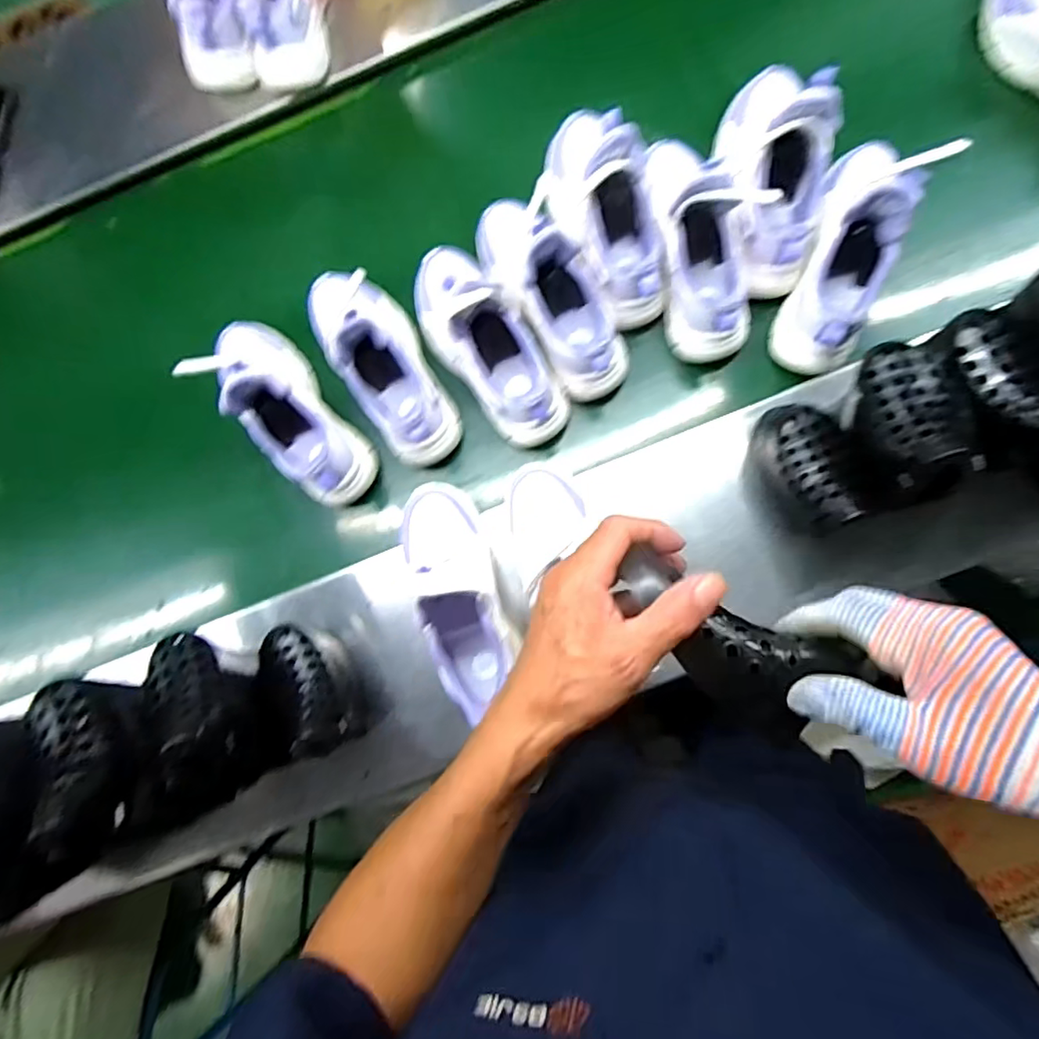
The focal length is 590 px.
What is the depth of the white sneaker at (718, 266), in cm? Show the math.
Opposite edges: (719, 164), (674, 354)
True span across the view ≈ 20.1 cm
Span in pixels = √((719 - 674)² + (354 - 164)²) = 195 px
Depth = focal length × true span / span in pixels = 590 × 20.1 / 195 = 60.8 cm
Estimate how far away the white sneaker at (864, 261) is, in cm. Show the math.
Opposite edges: (941, 145), (808, 376)
True span across the view ≈ 26.6 cm
Span in pixels = √((941 - 808)² + (376 - 145)²) = 267 px
Depth = focal length × true span / span in pixels = 590 × 26.6 / 267 = 58.8 cm
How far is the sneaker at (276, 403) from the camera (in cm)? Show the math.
Opposite edges: (215, 341), (372, 484)
True span across the view ≈ 22.4 cm
Span in pixels = √((372 - 215)² + (484 - 341)²) = 212 px
Depth = focal length × true span / span in pixels = 590 × 22.4 / 212 = 62.3 cm
